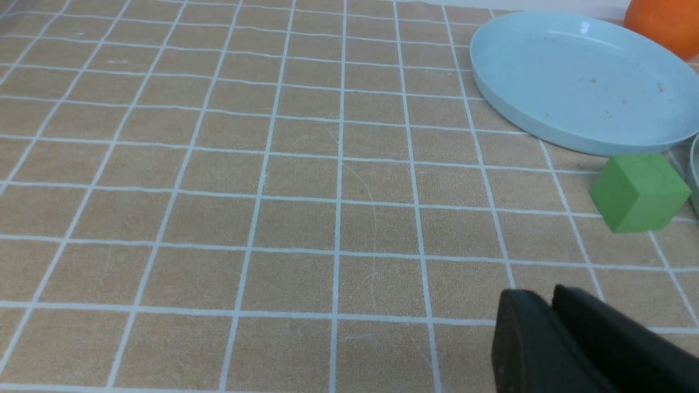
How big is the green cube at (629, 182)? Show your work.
True size ≈ 5.2 cm
Endpoints: (610, 159), (664, 226)
Apparent size = √((664 − 610)² + (226 − 159)²) = 86 px
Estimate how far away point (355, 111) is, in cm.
34.3
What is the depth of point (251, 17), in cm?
41.8
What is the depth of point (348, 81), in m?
0.369
